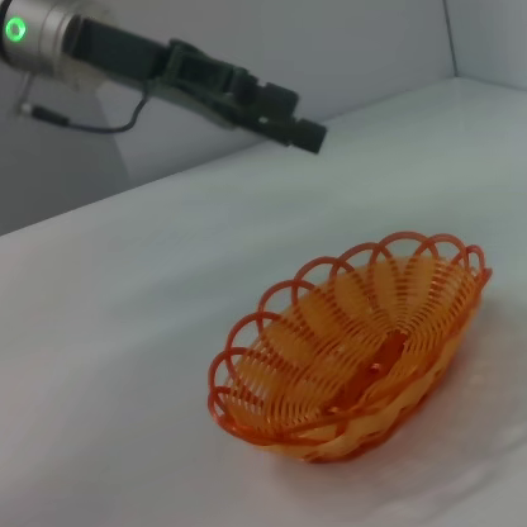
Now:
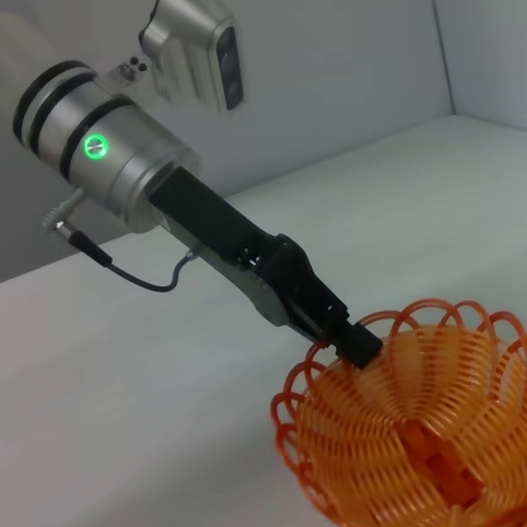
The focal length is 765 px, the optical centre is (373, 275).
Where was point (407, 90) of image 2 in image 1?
[409, 51]
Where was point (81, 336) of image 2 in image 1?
[90, 281]
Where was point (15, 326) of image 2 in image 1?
[24, 272]
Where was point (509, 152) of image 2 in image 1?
[511, 111]
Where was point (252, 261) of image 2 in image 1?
moved
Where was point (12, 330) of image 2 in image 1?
[20, 275]
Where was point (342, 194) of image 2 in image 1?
[345, 151]
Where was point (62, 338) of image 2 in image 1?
[71, 283]
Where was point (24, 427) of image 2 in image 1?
[37, 362]
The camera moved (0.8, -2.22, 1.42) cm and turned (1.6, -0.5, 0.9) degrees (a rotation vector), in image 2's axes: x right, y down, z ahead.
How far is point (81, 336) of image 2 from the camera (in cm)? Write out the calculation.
Same point in image 1: (90, 281)
Lens distortion: small
With the camera's turn undone = (90, 281) rotated by (-1.6, 0.5, -0.9) degrees = (98, 307)
Parallax in y = 307 - 336 = -29 px
Pixels from centre = 307 - 275 = 32 px
Depth = (focal length * move down - pixels from centre * move ahead) / parallax = (765 * (-2.22) - 32 * 1.42) / (-29) = (-1698.3 - 45.44) / (-29) = -1743.74 / (-29) = 60.1 cm
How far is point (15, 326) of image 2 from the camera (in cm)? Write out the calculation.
Same point in image 1: (24, 272)
Lens distortion: too large to triangulate
Depth ≈ 65.1 cm
